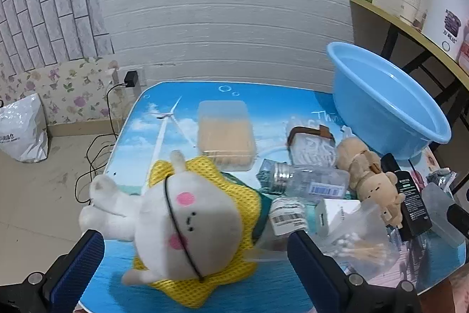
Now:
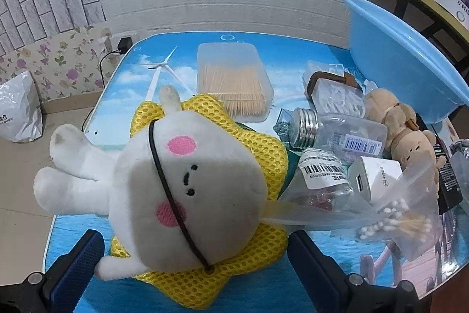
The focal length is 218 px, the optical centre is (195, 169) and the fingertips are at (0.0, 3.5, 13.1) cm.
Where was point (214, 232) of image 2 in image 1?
[206, 255]
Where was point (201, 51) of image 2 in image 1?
[201, 107]
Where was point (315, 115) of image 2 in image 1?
[287, 167]
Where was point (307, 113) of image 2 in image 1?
[281, 166]
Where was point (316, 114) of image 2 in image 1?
[289, 166]
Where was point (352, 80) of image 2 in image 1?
[326, 132]
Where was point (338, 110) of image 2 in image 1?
[311, 159]
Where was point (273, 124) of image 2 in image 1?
[256, 172]
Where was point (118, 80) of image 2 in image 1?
[131, 127]
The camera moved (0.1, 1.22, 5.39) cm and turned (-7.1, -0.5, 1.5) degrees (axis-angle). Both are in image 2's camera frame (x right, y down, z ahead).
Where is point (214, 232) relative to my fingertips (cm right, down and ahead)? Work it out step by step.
Match in image 1: (206, 255)
Lens distortion: small
Corrected for the turn = (206, 255) rotated by (7.1, 0.5, -1.5) degrees = (209, 225)
Parallax in y = 225 - 232 = -7 px, too small to triangulate
Depth by eye ≈ 9.2 cm
Right of the camera = (x - centre x) × depth / focal length = (214 - 195) × 9.2 / 218 = 0.8 cm
Down from the camera = (y - centre y) × depth / focal length = (232 - 169) × 9.2 / 218 = 2.7 cm
From the fingertips = (right, down, depth) - fingertips = (0.8, 2.7, 9.2) - (0.0, 3.5, 13.1) = (0.8, -0.8, -3.9) cm
Between the fingers? maybe
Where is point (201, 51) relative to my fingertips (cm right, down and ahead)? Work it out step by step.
Match in image 1: (201, 107)
Lens distortion: too large to triangulate
Depth by eye ≈ 19.1 cm
Right of the camera ≈ 0.5 cm
Down from the camera ≈ -11.6 cm
From the fingertips = (right, down, depth) - fingertips = (0.5, -11.6, 19.1) - (0.0, 3.5, 13.1) = (0.5, -15.1, 6.0) cm
Between the fingers? no
